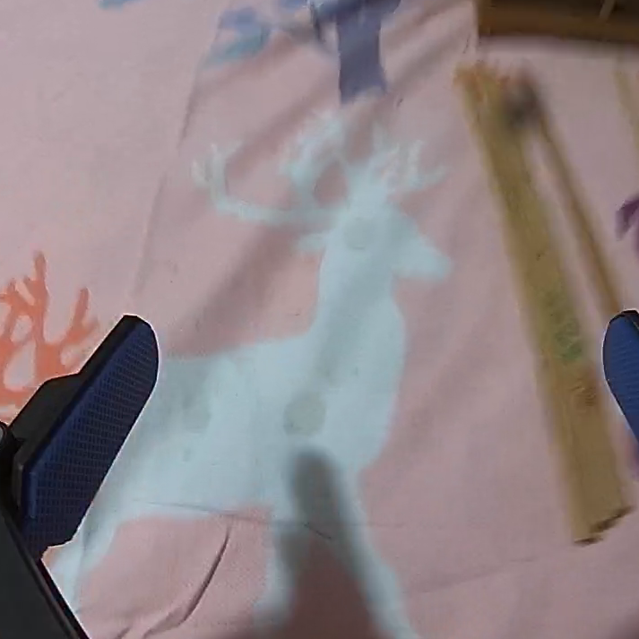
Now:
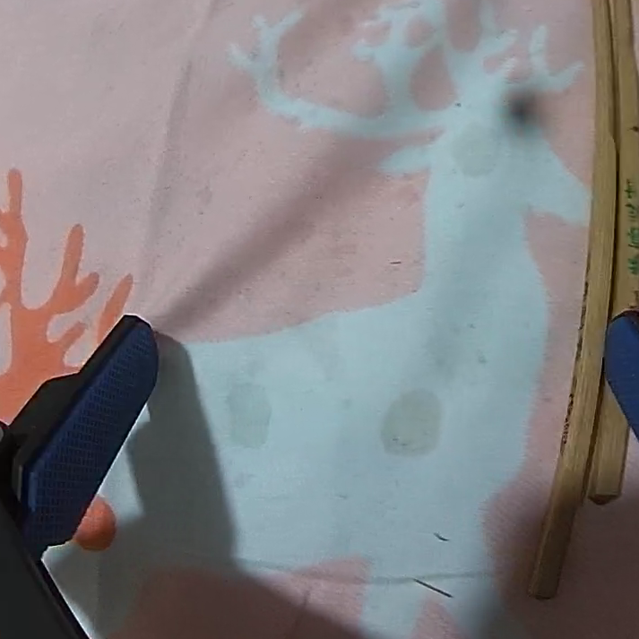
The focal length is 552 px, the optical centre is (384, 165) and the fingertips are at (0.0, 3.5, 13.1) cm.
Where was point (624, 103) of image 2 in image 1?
[487, 189]
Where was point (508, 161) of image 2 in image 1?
[383, 239]
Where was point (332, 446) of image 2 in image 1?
[248, 430]
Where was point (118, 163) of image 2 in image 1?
[113, 246]
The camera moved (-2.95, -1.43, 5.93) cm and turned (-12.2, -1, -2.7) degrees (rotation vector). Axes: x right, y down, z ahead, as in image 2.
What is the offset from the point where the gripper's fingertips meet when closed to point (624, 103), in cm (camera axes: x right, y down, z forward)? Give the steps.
In image 1: (487, 189)
Lens distortion: too large to triangulate
Estimated depth ≈ 15.2 cm
Right of the camera ≈ 7.1 cm
Down from the camera ≈ -1.8 cm
From the fingertips = (right, down, depth) - fingertips = (7.1, -1.8, 15.2) - (0.0, 3.5, 13.1) = (7.1, -5.3, 2.1) cm
Between the fingers? no
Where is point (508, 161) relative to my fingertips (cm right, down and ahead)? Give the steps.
In image 1: (383, 239)
Lens distortion: small
Without the rotation = (383, 239) rotated by (12.2, 1, 2.7) degrees = (392, 121)
Parallax in x = 392 - 508 = -116 px
Pixels from centre = 392 - 384 = 8 px
Depth = (focal length × move right - pixels from centre × move ahead) / parallax = (552 × (-2.95) - 8 × 5.93) / (-116) = (-1628.4 - 47.44) / (-116) = -1675.84 / (-116) = 14.4 cm
Right of the camera = (x - centre x) × depth / focal length = (508 - 384) × 14.4 / 552 = 3.2 cm
Down from the camera = (y - centre y) × depth / focal length = (161 - 165) × 14.4 / 552 = -0.1 cm
From the fingertips = (right, down, depth) - fingertips = (3.2, -0.1, 14.4) - (0.0, 3.5, 13.1) = (3.2, -3.6, 1.3) cm
Between the fingers? no
